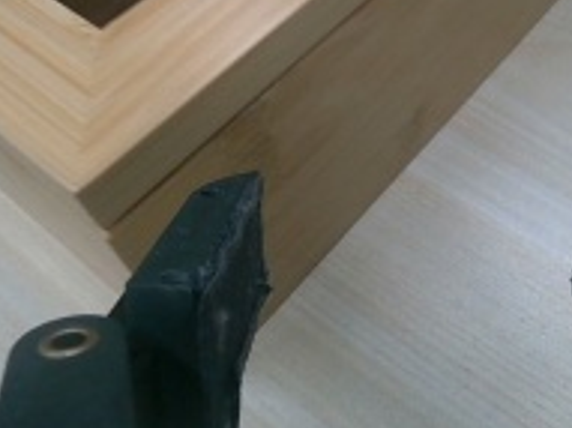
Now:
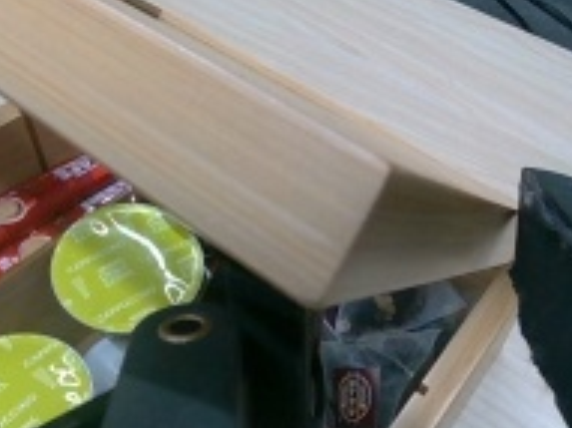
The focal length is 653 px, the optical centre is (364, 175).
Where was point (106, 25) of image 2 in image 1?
moved
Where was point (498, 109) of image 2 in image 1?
out of view
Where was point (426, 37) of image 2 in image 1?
out of view
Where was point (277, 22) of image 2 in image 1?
out of view
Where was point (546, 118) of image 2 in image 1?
out of view
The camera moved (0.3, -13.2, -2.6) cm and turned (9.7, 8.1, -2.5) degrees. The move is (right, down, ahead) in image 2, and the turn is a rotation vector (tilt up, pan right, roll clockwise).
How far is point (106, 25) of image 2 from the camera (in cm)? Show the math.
In image 1: it moved, so can't triangulate
Depth by eye ≈ 6.7 cm
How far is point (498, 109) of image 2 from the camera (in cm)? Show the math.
In image 1: out of view, so can't triangulate
Depth by eye ≈ 43.8 cm
